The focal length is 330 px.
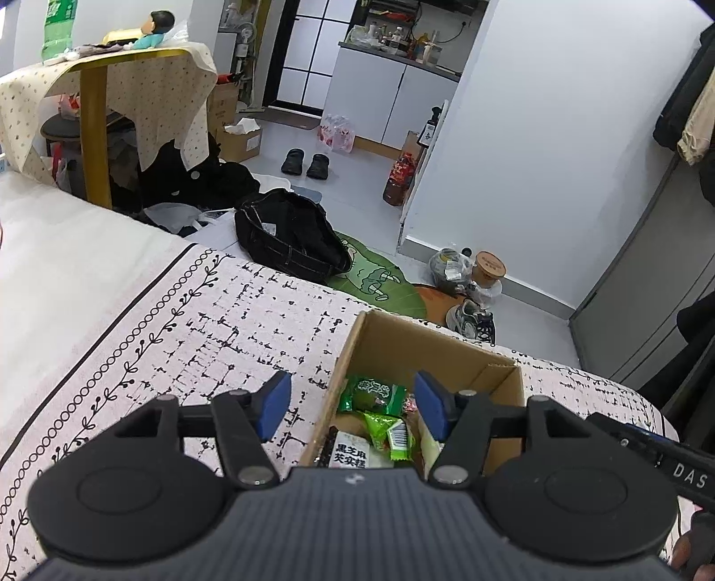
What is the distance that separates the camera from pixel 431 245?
1.366 metres

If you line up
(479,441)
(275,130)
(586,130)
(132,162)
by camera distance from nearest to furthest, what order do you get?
(479,441)
(586,130)
(132,162)
(275,130)

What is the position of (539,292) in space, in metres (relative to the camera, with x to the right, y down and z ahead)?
(0.843, -0.023, 1.347)

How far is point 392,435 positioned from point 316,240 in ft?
2.805

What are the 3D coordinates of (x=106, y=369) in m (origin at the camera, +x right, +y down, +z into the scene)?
(-0.248, 0.072, 0.261)

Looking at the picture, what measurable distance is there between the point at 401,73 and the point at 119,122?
180.2cm

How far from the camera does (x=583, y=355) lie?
1.204 meters

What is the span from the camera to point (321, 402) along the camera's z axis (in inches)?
12.14

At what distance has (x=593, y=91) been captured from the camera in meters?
0.778

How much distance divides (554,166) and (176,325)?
1.289m

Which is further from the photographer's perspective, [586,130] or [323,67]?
[323,67]

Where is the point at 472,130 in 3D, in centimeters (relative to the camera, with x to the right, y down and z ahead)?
(42.8, -60.5, 104.1)

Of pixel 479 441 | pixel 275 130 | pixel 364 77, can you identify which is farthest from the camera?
pixel 275 130

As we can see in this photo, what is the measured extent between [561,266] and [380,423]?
1365 millimetres

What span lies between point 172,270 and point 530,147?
3.934 feet

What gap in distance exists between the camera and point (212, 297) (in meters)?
0.368

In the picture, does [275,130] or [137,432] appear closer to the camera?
[137,432]

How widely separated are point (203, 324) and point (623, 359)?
1.354m

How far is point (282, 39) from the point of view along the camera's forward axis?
2.229 metres

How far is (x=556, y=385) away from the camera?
1.248ft

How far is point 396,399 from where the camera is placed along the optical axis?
0.974ft

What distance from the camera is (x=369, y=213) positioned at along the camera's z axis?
1.573m

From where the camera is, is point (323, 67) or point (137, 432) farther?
point (323, 67)
